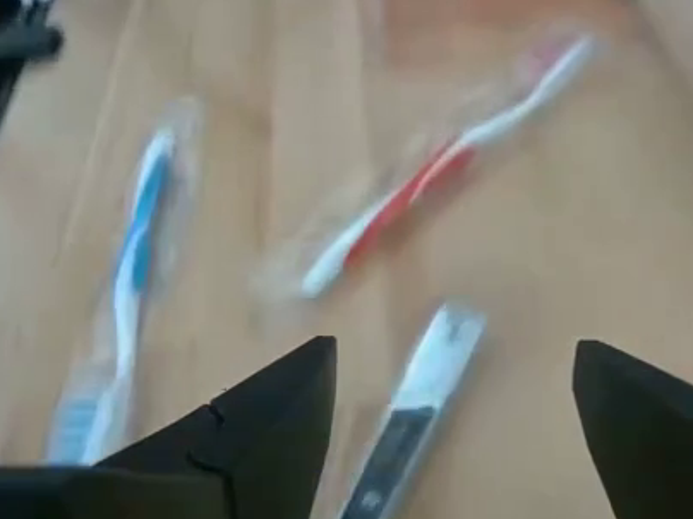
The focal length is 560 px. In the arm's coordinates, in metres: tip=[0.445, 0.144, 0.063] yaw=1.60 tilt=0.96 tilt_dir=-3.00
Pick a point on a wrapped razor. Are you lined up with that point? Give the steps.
Wrapped razor: pixel (403, 423)
Where the gripper would land if it went straight down: (489, 450)
Offset right in the picture ~ -0.024 m
Offset up in the picture ~ 0.006 m
Picture right, in the arm's axes = (cos(yaw), sin(yaw)) = (cos(1.60), sin(1.60)) = (-0.029, 1.000)
Picture up, in the arm's axes = (-sin(yaw), cos(yaw)) = (-1.000, -0.029)
Move = offset right * picture right + offset up * picture up = -0.024 * (-0.029, 1.000) + 0.006 * (-1.000, -0.029) = (-0.005, -0.024) m
Target = tip + move = (0.445, 0.144) + (-0.005, -0.024) = (0.440, 0.120) m
Distance to move = sqrt((-0.005)**2 + (-0.024)**2) = 0.025 m
Lined up (within 0.02 m)? 0.025 >= 0.02, so no
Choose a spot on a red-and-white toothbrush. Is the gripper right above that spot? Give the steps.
Red-and-white toothbrush: pixel (445, 158)
Where the gripper would land if it went straight down: (489, 450)
Offset right in the picture ~ -0.009 m
Offset up in the picture ~ 0.111 m
Picture right, in the arm's axes = (cos(yaw), sin(yaw)) = (cos(1.60), sin(1.60)) = (-0.029, 1.000)
Picture up, in the arm's axes = (-sin(yaw), cos(yaw)) = (-1.000, -0.029)
Move = offset right * picture right + offset up * picture up = -0.009 * (-0.029, 1.000) + 0.111 * (-1.000, -0.029) = (-0.111, -0.012) m
Target = tip + move = (0.445, 0.144) + (-0.111, -0.012) = (0.334, 0.132) m
Distance to move = sqrt((-0.111)**2 + (-0.012)**2) = 0.112 m
Lined up (within 0.02 m)? 0.112 >= 0.02, so no
